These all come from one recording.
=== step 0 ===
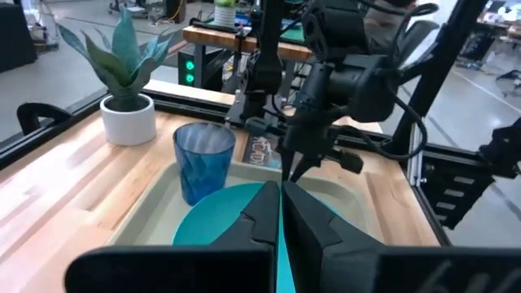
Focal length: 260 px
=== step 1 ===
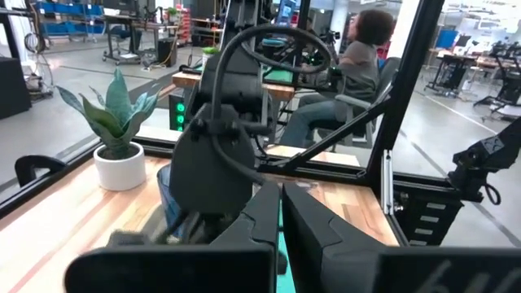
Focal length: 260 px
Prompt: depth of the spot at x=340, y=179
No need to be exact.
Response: 27 inches.

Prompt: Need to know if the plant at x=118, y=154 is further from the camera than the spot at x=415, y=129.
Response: No.

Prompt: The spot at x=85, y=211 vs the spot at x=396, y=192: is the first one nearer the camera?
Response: Yes.

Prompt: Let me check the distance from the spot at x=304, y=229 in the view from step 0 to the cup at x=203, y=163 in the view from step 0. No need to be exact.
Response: 13 inches.

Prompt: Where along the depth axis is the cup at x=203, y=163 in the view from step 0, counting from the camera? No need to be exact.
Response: 15 inches.

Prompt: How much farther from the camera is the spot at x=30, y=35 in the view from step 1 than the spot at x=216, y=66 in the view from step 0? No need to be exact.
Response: 54 inches.

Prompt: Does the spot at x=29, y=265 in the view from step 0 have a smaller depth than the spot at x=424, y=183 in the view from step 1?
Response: Yes.

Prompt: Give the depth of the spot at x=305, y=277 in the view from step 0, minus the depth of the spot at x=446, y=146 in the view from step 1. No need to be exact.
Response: -123 inches.

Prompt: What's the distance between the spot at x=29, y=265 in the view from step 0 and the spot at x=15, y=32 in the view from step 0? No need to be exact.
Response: 141 inches.

